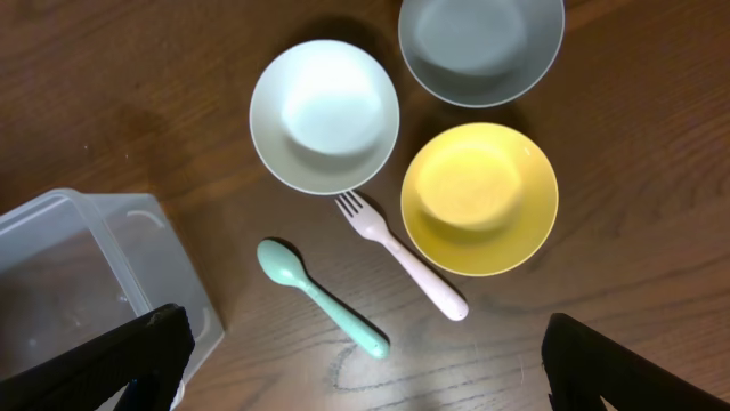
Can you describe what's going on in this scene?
Three bowls, one white, one grey and one yellow, sit on a brown wooden surface with a pink fork and a mint green spoon near them. A clear plastic container is at the left, and the dark fingers of a gripper reach in from the bottom corners.
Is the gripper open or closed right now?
It's open.
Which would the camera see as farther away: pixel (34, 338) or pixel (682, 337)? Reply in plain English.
When pixel (34, 338) and pixel (682, 337) are compared by camera distance, the farther is pixel (34, 338).
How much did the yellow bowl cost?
The photo doesn't show what the yellow bowl cost, so I can't tell.
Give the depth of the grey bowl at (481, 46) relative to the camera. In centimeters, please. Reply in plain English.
The distance between the lens and the grey bowl at (481, 46) is 31.3cm.
